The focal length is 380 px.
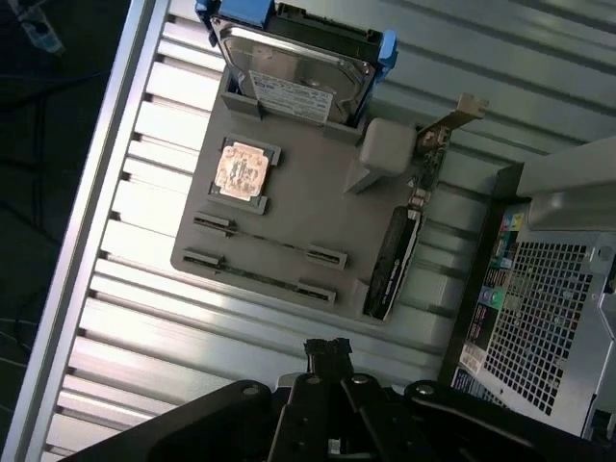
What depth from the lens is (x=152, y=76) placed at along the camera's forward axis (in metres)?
0.365

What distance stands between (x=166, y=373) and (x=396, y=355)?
22.7 cm

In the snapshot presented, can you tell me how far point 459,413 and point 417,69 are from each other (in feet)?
1.164

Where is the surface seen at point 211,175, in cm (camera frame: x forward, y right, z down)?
(35.8, -9.0, -5.7)

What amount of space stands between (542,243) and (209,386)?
12.70 inches

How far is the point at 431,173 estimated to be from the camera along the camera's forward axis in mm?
294

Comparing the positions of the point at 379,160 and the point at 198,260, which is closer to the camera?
the point at 379,160

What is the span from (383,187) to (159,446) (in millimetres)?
313

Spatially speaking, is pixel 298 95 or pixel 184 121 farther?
pixel 184 121

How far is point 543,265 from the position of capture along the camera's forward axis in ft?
0.932

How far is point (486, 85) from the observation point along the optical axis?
37.2 cm

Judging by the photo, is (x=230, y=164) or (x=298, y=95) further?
(x=230, y=164)

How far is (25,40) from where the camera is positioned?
1.191 m

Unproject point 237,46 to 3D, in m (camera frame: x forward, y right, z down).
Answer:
(0.233, -0.043, -0.117)

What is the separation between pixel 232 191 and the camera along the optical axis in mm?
347

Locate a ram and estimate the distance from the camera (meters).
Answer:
[257,273], 0.361 meters

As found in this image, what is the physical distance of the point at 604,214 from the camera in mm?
232

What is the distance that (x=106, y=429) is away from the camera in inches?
14.66
